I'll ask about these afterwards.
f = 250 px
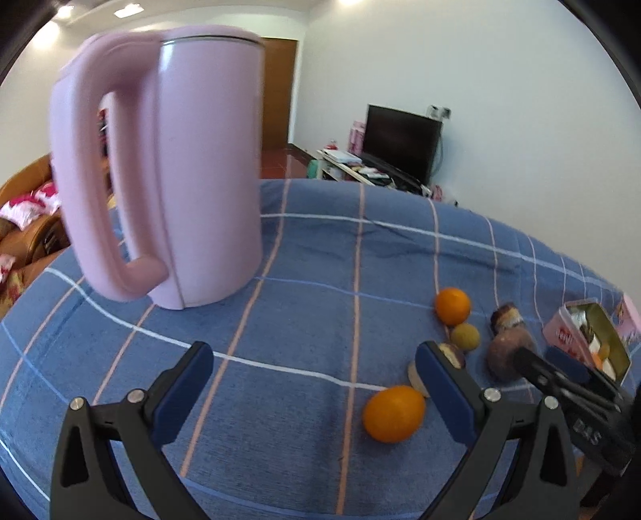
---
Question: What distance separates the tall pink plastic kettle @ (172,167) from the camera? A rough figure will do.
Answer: 12 centimetres

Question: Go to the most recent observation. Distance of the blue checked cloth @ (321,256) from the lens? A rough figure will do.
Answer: 26 centimetres

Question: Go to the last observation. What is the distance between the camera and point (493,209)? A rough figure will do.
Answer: 106 centimetres

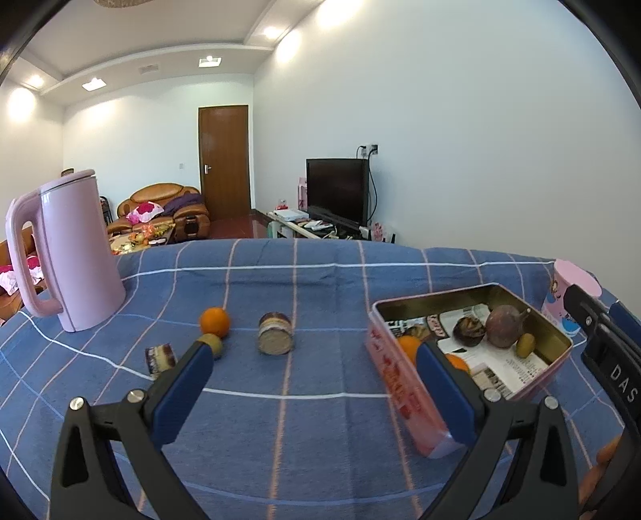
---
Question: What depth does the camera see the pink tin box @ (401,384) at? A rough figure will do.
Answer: 17 centimetres

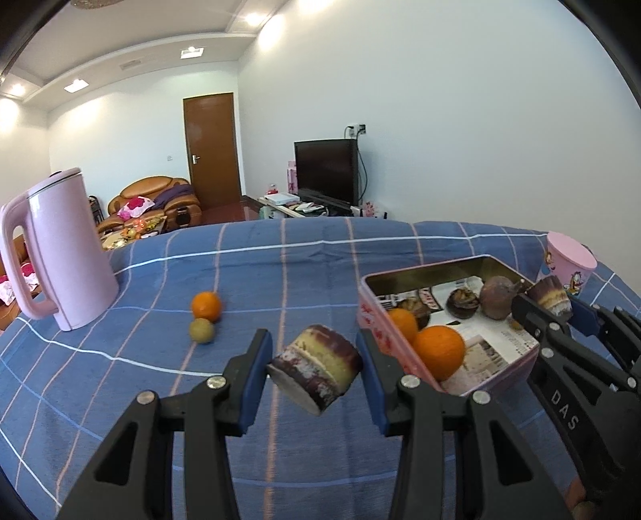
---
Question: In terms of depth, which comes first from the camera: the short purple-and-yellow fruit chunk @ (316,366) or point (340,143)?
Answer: the short purple-and-yellow fruit chunk @ (316,366)

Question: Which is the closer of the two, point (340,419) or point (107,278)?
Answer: point (340,419)

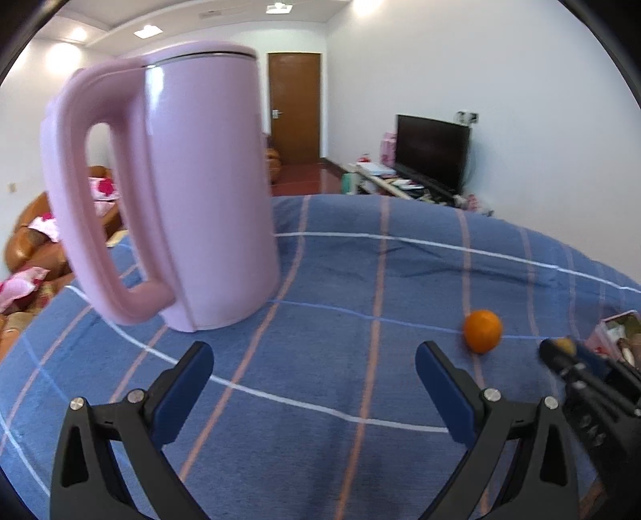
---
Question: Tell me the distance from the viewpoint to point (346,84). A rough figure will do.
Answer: 257 centimetres

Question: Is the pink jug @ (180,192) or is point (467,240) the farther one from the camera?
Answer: point (467,240)

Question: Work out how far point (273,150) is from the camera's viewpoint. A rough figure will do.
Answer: 301 centimetres

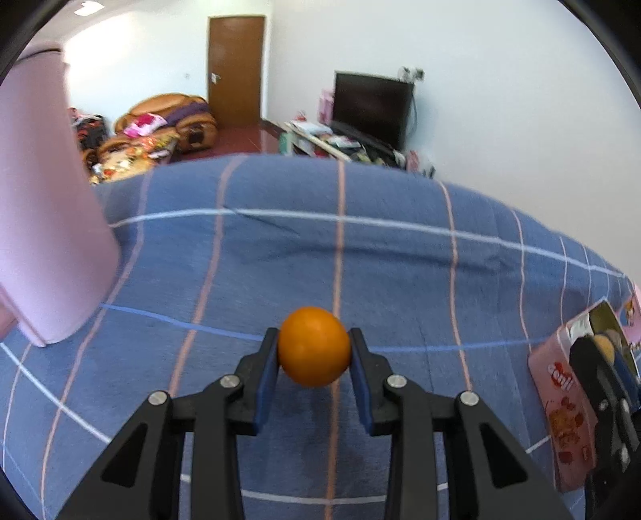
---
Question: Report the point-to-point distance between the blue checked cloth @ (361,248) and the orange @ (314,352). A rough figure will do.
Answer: 10 centimetres

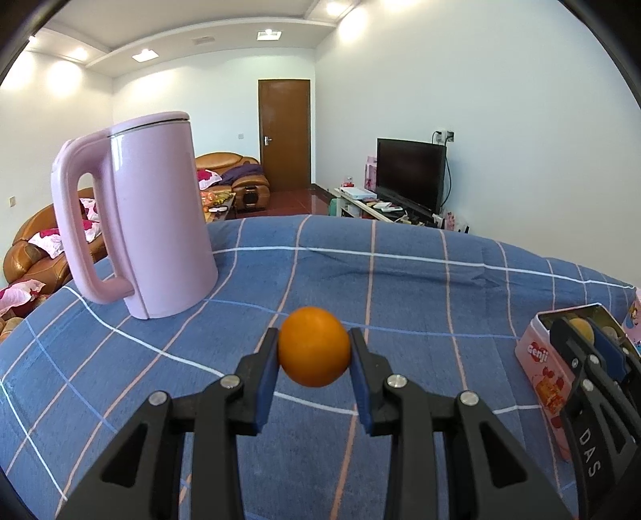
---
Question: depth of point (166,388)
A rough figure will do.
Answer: 16 centimetres

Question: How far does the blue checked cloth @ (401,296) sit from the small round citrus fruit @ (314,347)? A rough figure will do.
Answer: 18 centimetres

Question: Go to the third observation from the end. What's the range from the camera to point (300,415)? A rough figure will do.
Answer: 13 centimetres

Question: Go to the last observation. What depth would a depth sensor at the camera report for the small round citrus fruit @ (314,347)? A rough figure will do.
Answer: 10 centimetres

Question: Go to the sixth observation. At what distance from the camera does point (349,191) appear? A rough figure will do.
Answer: 206 centimetres

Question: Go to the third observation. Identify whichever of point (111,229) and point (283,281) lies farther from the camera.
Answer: point (111,229)

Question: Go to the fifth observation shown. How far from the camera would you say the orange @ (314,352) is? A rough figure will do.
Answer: 10 centimetres

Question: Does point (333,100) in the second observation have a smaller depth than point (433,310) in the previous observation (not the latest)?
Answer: no

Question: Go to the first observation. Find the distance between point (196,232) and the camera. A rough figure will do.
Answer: 16 centimetres

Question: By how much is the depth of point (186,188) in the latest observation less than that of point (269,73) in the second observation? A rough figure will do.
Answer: 248 centimetres

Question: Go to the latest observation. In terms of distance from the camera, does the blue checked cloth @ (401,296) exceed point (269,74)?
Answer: no

